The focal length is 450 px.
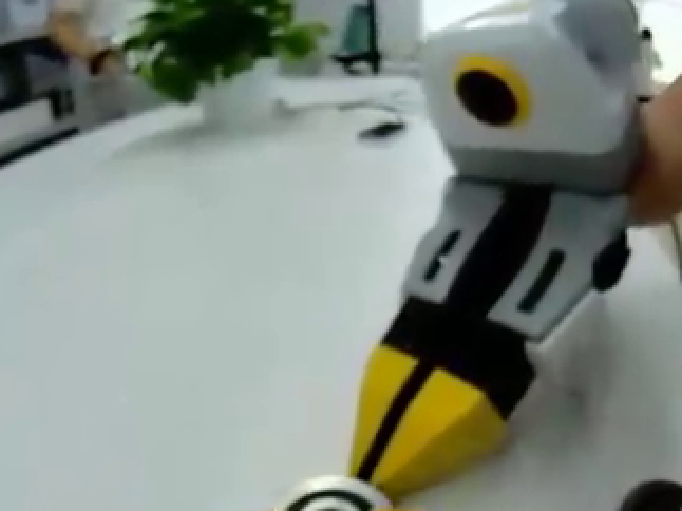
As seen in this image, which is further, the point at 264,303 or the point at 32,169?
the point at 32,169

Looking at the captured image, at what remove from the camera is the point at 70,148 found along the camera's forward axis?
84.9cm

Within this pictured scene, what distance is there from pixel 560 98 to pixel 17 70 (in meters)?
2.896

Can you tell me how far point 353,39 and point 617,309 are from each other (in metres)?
1.920

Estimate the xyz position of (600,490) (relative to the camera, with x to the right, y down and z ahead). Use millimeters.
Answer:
(100, 85, 132)

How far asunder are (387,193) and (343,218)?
0.072 m

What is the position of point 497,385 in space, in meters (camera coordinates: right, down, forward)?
(0.050, 0.040, 0.132)

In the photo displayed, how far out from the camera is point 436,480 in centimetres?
14.5

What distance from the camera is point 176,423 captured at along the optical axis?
0.172m

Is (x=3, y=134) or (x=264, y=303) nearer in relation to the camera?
(x=264, y=303)

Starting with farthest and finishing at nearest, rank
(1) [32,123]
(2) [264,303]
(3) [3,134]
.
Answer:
1. (1) [32,123]
2. (3) [3,134]
3. (2) [264,303]

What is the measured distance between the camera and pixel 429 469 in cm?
13.5

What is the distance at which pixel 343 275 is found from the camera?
0.281 metres

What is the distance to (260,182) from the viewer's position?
0.465m

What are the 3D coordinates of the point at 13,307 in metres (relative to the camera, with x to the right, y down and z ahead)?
(-0.238, 0.031, 0.263)

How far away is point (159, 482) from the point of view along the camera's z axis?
0.144 meters

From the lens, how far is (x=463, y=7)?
4010mm

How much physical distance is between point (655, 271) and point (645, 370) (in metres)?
0.132

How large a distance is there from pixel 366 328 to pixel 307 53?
65.7 centimetres

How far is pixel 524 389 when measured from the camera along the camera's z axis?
0.140 m

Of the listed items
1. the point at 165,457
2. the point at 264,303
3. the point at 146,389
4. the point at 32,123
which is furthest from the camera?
the point at 32,123

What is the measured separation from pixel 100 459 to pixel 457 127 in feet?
0.616

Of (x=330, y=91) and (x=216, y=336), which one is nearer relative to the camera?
(x=216, y=336)
